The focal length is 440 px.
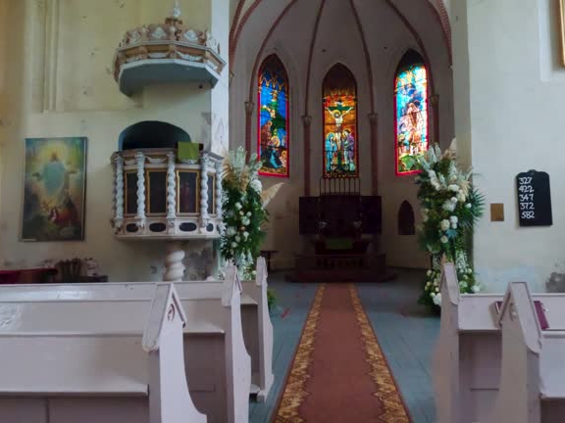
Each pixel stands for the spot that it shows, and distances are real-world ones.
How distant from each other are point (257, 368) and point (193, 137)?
4.43 meters

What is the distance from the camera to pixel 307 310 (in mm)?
7313

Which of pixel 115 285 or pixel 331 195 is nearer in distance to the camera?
pixel 115 285

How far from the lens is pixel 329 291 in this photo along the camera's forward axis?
9605 mm

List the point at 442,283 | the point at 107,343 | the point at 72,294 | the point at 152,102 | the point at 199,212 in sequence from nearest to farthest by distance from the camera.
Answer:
the point at 107,343
the point at 442,283
the point at 72,294
the point at 199,212
the point at 152,102

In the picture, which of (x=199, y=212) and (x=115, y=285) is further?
(x=199, y=212)

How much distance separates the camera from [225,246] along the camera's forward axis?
6780 mm

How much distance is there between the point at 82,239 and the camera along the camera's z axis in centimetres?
734

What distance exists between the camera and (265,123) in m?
14.7

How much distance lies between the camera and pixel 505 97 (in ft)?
21.0

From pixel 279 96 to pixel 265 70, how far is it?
39.0 inches

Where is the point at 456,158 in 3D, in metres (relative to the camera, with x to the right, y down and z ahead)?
(2.83, -0.87, 6.90)

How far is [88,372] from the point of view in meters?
1.70

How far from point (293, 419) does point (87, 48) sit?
7214 mm

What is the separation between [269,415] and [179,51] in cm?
486

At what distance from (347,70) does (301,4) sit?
2.74m

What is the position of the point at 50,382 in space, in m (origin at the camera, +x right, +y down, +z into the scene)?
(-0.85, 0.63, 1.68)

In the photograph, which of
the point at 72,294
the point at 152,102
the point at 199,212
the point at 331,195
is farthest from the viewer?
the point at 331,195

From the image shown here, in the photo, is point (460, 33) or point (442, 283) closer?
point (442, 283)

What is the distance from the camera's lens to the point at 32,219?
745 cm

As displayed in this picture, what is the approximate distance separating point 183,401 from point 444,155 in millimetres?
5799

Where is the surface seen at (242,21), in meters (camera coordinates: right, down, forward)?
(-0.98, -4.77, 11.02)

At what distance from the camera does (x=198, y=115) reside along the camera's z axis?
7.15m
